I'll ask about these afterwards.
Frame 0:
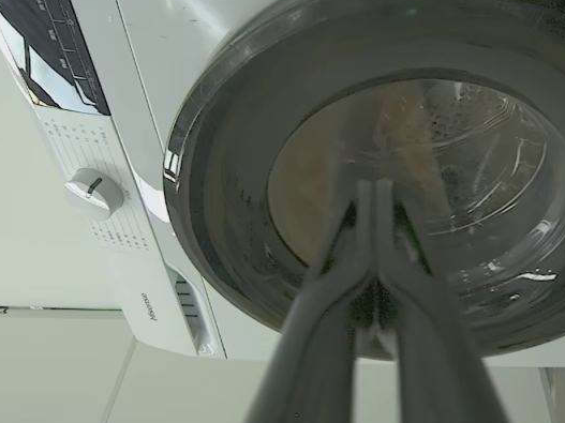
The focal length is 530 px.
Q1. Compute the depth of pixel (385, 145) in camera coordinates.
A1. Maybe 20.2 in.

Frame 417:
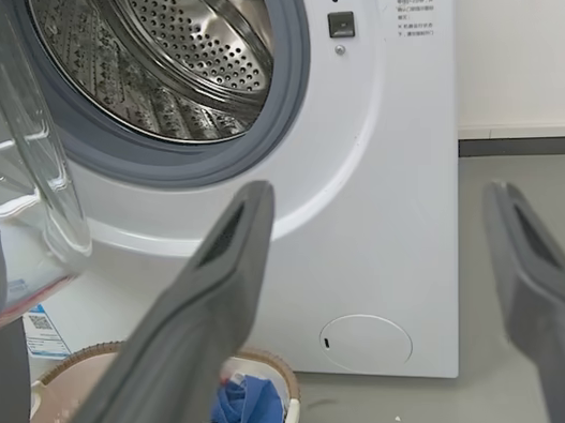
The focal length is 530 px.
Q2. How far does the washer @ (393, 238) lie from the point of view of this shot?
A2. Depth: 21.6 in.

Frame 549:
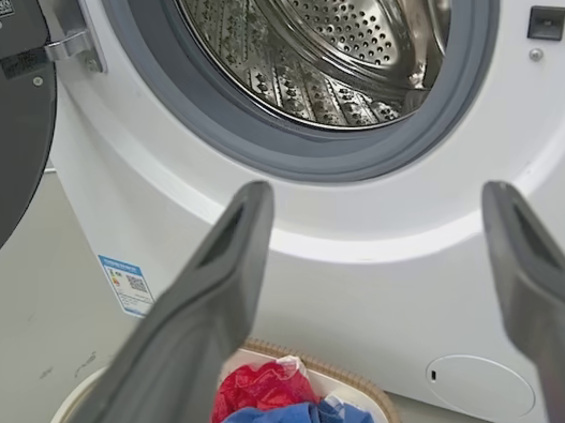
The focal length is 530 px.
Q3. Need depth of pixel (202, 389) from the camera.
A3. Close to 3.1 in.

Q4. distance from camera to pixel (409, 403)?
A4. I'd say 25.6 in.

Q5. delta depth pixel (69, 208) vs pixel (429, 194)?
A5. The gap is 25.9 in.

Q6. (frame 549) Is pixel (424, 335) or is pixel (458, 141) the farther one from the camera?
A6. Pixel (424, 335) is more distant.

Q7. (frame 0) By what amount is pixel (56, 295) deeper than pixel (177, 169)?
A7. My estimate is 52.6 in.

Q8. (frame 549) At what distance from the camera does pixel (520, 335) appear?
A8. I'd say 3.5 in.

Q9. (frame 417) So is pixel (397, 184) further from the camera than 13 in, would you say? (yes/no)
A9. Yes.

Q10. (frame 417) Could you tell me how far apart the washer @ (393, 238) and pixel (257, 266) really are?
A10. 18.3 in

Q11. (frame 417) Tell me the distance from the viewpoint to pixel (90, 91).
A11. Roughly 26.6 in from the viewpoint.

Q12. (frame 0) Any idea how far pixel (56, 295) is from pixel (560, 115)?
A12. roughly 67.5 in

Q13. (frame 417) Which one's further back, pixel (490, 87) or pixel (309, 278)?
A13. The farther one is pixel (490, 87).

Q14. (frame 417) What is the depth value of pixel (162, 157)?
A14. Roughly 24.1 in from the viewpoint.

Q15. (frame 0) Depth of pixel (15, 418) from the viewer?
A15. Its depth is about 62.5 in.

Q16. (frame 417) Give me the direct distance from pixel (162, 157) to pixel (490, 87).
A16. Roughly 28.0 in in a straight line.

